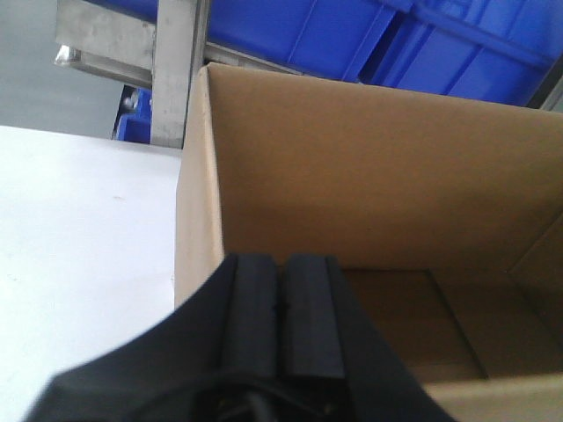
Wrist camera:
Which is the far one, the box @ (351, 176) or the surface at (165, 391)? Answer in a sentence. Of the box @ (351, 176) and the surface at (165, 391), the more remote from the camera is the box @ (351, 176).
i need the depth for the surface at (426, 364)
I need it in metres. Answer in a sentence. The distance from the camera to the surface at (426, 364) is 0.461 metres.
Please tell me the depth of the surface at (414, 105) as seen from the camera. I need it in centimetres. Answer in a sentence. The estimated depth of the surface at (414, 105) from the camera is 38.7 centimetres.
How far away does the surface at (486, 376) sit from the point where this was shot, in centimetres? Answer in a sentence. Measured from the camera, the surface at (486, 376) is 46.3 centimetres away.
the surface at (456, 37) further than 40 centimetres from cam yes
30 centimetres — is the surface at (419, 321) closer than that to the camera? no
